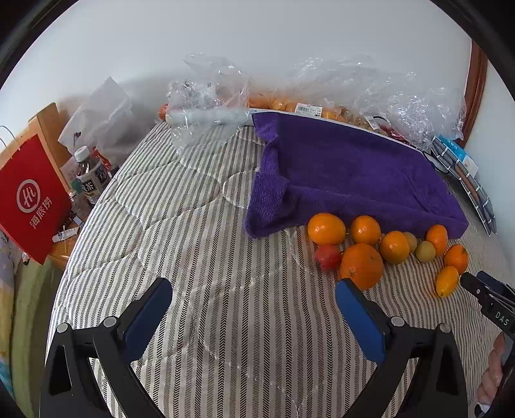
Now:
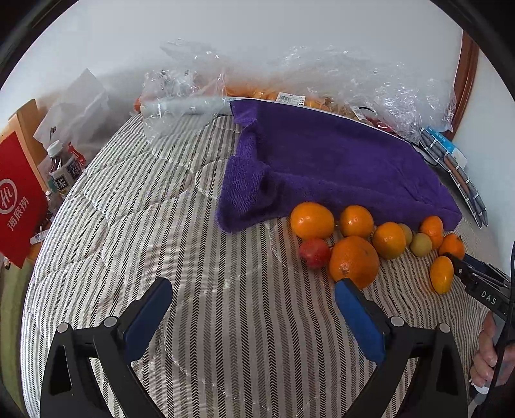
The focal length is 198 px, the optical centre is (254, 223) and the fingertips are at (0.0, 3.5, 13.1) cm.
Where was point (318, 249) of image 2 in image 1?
[330, 254]
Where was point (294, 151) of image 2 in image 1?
[311, 163]
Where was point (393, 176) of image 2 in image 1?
[404, 185]
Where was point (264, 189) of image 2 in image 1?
[285, 201]
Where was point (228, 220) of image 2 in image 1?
[254, 228]
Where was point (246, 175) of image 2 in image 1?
[270, 189]
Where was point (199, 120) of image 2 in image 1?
[223, 131]
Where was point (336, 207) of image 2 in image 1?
[348, 217]
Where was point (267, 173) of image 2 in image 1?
[288, 187]
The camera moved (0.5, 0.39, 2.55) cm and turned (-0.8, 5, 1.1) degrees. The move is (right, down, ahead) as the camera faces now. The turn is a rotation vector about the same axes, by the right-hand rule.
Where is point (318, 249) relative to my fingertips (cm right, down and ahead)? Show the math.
In image 1: (330, 254)
Lens distortion: small
With the camera's turn undone = (330, 254) rotated by (0.8, -5, -1.1) degrees = (311, 249)
Parallax in x = 311 - 318 = -7 px, too small to triangulate
Depth ≈ 14.0 cm
Right of the camera ≈ 4.7 cm
Down from the camera ≈ 1.9 cm
Offset = (right, down, depth) - fingertips = (4.7, 1.9, 14.0) - (0.0, 3.5, 13.1) = (4.7, -1.6, 0.9) cm
Between the fingers? maybe
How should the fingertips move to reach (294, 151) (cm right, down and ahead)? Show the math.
In image 1: (311, 163)
Lens distortion: small
With the camera's turn undone = (311, 163) rotated by (0.8, -5, -1.1) degrees = (292, 160)
Parallax in y = 160 - 151 = 9 px, too small to triangulate
Depth ≈ 24.1 cm
Right of the camera ≈ 5.1 cm
Down from the camera ≈ -9.3 cm
Offset = (right, down, depth) - fingertips = (5.1, -9.3, 24.1) - (0.0, 3.5, 13.1) = (5.1, -12.8, 11.0) cm
Between the fingers? no
